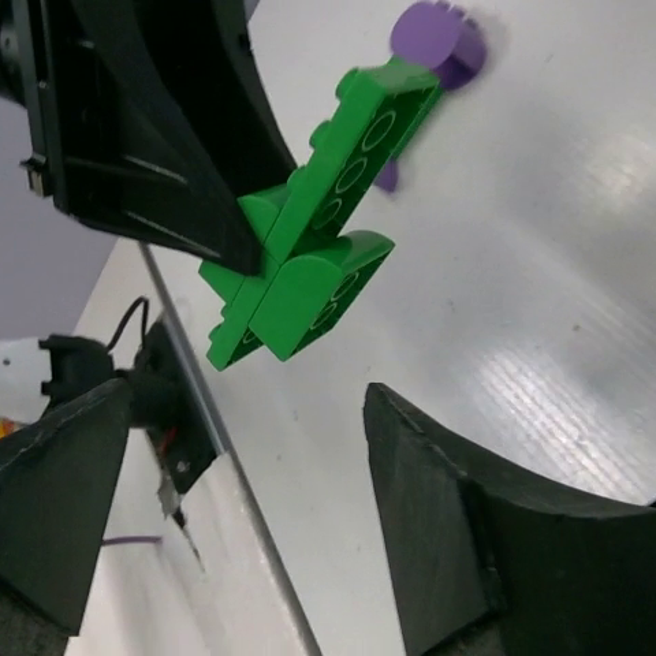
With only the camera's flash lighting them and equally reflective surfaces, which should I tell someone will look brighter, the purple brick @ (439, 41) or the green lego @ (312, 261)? The green lego.
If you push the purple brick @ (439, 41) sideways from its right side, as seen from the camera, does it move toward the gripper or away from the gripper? Toward the gripper.
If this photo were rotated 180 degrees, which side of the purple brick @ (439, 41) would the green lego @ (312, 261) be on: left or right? Right.
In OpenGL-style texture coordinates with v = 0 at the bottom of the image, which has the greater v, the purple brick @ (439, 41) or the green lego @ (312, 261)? The purple brick.
